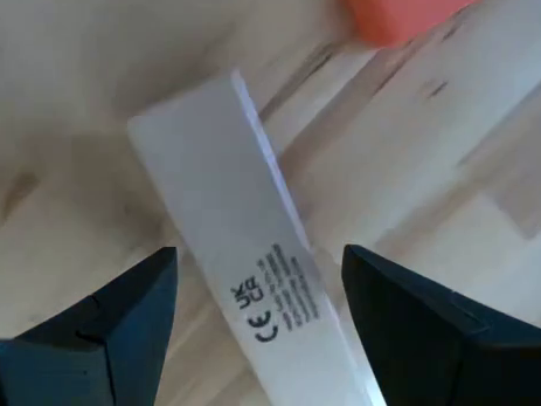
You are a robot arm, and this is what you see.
> If a push sent the red block located at (408, 8) sliding toward the white printed strip, which direction would it head from the camera's viewpoint, right or left?
Left.
> Picture a shutter sliding down over the image from the top. Which gets covered first: the red block located at (408, 8) or the white printed strip?
The red block.
> Reading this photo right to left, which comes first, the white printed strip or the red block located at (408, 8)?
The red block.
> Scanning this photo from bottom to top, which of the white printed strip or the red block located at (408, 8) do you reach last?
The red block.
